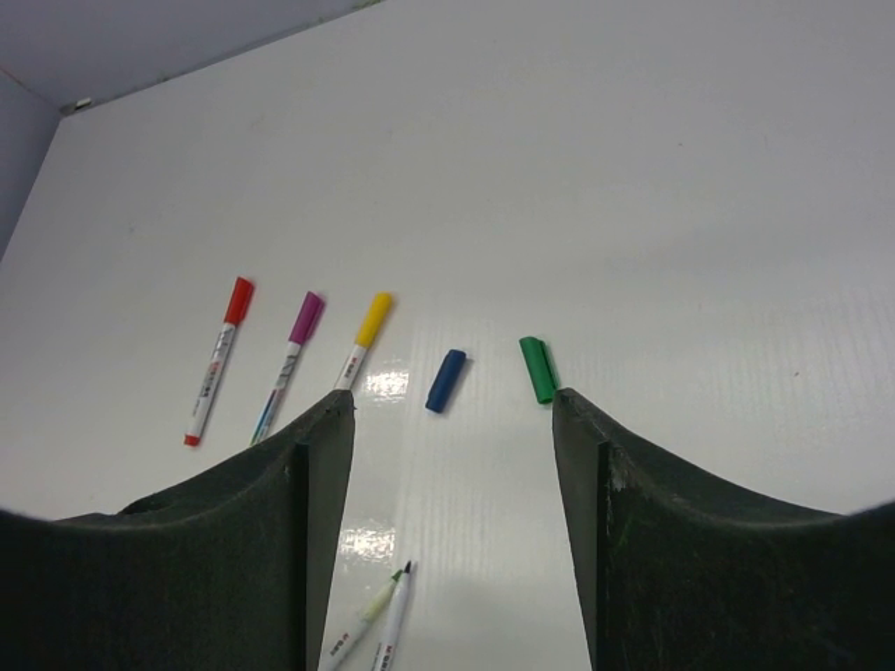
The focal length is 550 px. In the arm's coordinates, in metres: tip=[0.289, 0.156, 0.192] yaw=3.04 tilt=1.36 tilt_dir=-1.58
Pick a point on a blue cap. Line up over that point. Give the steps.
Blue cap: pixel (449, 373)
Spot straight below the gripper: (591, 501)
Offset right in the image ≈ -0.078 m
Offset up in the image ≈ 0.083 m
Image right, in the arm's axes = (cos(yaw), sin(yaw)) = (cos(3.04), sin(3.04)) = (-0.995, 0.101)
Image up, in the arm's axes = (-sin(yaw), cos(yaw)) = (-0.101, -0.995)
Move = offset right * image right + offset up * image up = -0.078 * (-0.995, 0.101) + 0.083 * (-0.101, -0.995) = (0.069, -0.090) m
Target = tip + move = (0.289, 0.156) + (0.069, -0.090) = (0.358, 0.066) m
Length of the move = sqrt(0.069^2 + (-0.090)^2) = 0.113 m
Lined up before the move (within 0.02 m)? 0.113 >= 0.02, so no
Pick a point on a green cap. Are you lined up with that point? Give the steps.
Green cap: pixel (536, 355)
Spot straight below the gripper: (591, 501)
Offset right in the image ≈ -0.021 m
Offset up in the image ≈ 0.084 m
Image right, in the arm's axes = (cos(yaw), sin(yaw)) = (cos(3.04), sin(3.04)) = (-0.995, 0.101)
Image up, in the arm's axes = (-sin(yaw), cos(yaw)) = (-0.101, -0.995)
Move = offset right * image right + offset up * image up = -0.021 * (-0.995, 0.101) + 0.084 * (-0.101, -0.995) = (0.012, -0.086) m
Target = tip + move = (0.289, 0.156) + (0.012, -0.086) = (0.301, 0.070) m
Length of the move = sqrt(0.012^2 + (-0.086)^2) = 0.087 m
Lined up (within 0.02 m)? 0.087 >= 0.02, so no
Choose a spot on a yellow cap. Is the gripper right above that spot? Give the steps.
Yellow cap: pixel (381, 304)
Spot straight below the gripper: (591, 501)
Offset right in the image ≈ -0.130 m
Offset up in the image ≈ 0.145 m
Image right, in the arm's axes = (cos(yaw), sin(yaw)) = (cos(3.04), sin(3.04)) = (-0.995, 0.101)
Image up, in the arm's axes = (-sin(yaw), cos(yaw)) = (-0.101, -0.995)
Move = offset right * image right + offset up * image up = -0.130 * (-0.995, 0.101) + 0.145 * (-0.101, -0.995) = (0.115, -0.157) m
Target = tip + move = (0.289, 0.156) + (0.115, -0.157) = (0.404, -0.001) m
Length of the move = sqrt(0.115^2 + (-0.157)^2) = 0.195 m
Lined up (within 0.02 m)? 0.195 >= 0.02, so no
